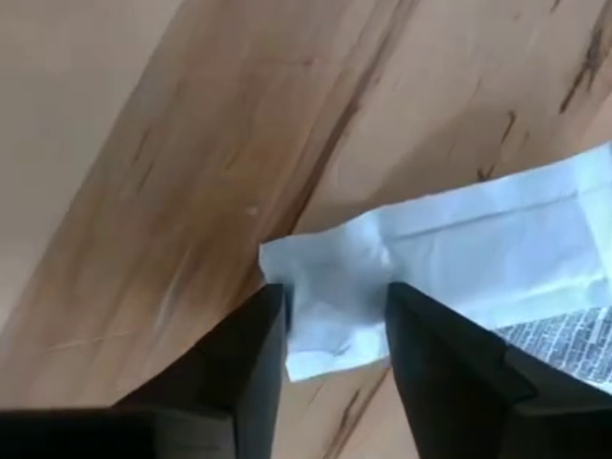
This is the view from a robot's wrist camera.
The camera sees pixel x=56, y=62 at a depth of nine centimetres.
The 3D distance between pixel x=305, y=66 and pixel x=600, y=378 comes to ten centimetres.
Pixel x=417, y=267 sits ten centimetres from the camera.
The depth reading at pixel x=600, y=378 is eleven centimetres.
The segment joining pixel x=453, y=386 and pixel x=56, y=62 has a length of nine centimetres.
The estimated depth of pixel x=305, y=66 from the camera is nine centimetres.
